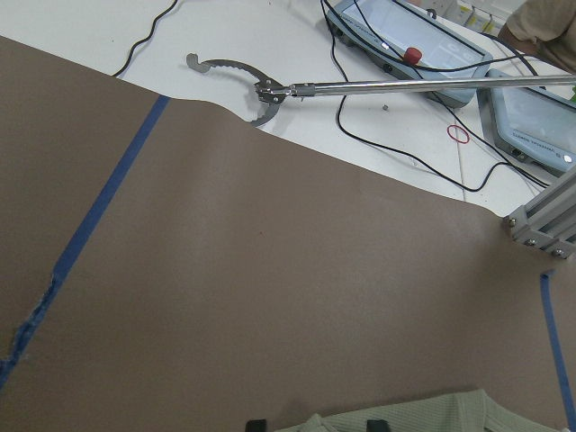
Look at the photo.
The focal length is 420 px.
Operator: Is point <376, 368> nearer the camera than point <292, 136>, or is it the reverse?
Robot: point <376, 368>
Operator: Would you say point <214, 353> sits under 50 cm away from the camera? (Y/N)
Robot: Y.
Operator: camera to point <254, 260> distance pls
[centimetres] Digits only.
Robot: 32.2
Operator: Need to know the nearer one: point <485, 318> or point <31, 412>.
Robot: point <31, 412>
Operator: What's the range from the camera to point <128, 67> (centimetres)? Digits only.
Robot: 55.2
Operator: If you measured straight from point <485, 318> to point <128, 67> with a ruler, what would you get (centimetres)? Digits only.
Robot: 51.3
